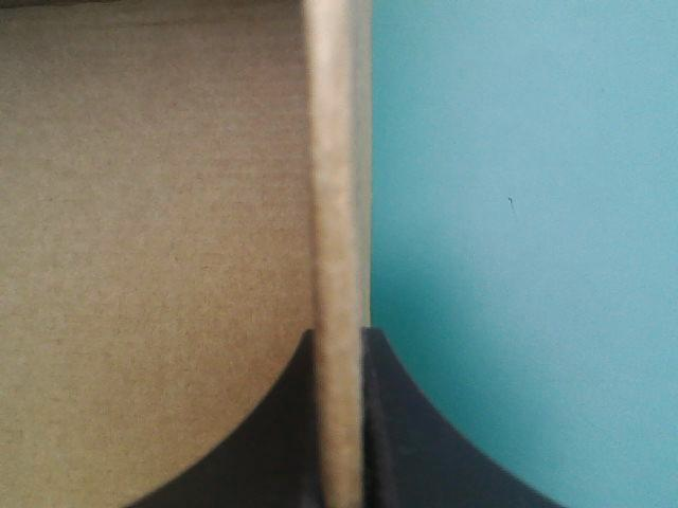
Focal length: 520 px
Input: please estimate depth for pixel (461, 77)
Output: approximately 35 cm
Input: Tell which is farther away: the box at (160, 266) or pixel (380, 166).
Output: pixel (380, 166)
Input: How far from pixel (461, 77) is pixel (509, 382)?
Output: approximately 20 cm
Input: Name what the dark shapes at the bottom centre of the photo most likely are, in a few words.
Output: The gripper's fingers
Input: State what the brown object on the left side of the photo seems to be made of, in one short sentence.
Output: It seems to be made of cardboard.
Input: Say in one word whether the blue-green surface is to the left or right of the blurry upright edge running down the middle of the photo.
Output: Right
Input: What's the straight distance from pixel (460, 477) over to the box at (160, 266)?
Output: approximately 12 cm
